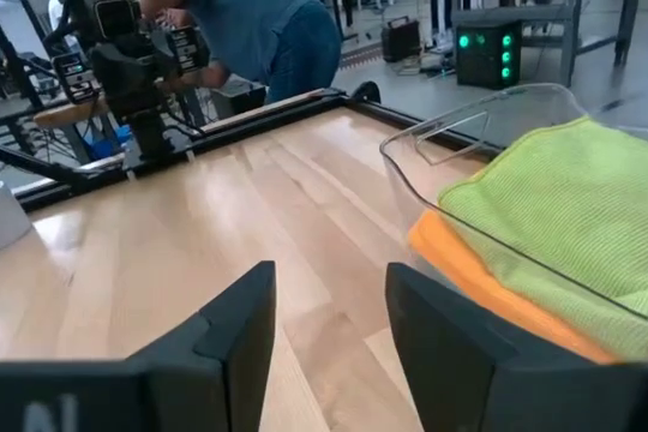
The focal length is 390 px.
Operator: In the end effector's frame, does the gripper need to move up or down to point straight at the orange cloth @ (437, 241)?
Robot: down
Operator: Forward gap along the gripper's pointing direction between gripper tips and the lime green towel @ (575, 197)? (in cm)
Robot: 13
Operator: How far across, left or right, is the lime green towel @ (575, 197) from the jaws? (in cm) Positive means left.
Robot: -16
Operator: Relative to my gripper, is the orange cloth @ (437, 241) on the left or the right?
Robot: right
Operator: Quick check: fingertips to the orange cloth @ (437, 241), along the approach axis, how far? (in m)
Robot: 0.17
